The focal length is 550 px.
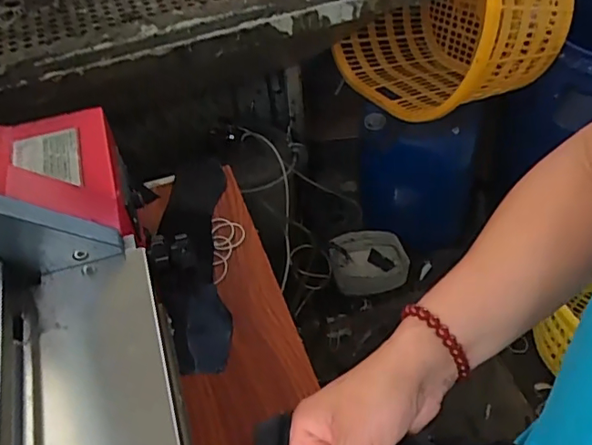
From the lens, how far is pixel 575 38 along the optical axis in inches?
45.31

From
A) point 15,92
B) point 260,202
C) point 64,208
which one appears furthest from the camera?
point 260,202

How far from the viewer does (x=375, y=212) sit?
1.510 m

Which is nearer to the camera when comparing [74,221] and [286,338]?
[74,221]

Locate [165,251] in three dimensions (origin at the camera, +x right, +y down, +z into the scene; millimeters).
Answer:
(-117, 26, 491)

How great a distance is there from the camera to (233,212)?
76.0 centimetres

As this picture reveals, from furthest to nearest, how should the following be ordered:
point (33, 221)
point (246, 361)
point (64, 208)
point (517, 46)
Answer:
point (517, 46) → point (246, 361) → point (64, 208) → point (33, 221)

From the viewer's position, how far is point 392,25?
1.590 m

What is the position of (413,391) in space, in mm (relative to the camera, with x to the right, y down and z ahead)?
(71, 103, 334)

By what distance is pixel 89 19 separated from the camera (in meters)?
0.949

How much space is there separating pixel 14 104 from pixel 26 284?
1.609ft

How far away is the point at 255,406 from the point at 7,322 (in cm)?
26.9

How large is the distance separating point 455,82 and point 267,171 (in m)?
0.537

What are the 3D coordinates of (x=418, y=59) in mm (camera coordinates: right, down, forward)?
(353, -468, 1582)

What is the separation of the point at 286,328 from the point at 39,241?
0.295m

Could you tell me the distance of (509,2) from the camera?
1051 mm

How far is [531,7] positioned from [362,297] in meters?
0.785

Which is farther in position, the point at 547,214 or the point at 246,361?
the point at 246,361

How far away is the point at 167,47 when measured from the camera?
2.864 ft

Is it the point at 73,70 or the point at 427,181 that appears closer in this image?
the point at 73,70

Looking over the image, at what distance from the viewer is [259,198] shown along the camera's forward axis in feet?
4.359

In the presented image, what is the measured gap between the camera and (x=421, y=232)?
1556mm

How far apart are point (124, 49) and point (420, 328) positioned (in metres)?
0.729
